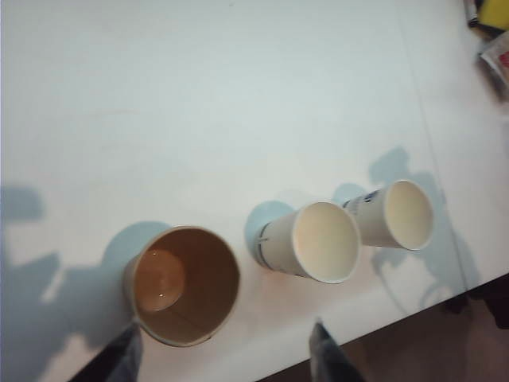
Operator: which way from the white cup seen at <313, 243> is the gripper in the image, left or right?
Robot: left
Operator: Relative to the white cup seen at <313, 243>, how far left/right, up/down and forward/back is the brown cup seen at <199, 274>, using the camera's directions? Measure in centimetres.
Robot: left: 10.0 centimeters, down: 2.5 centimeters, back: 1.4 centimeters
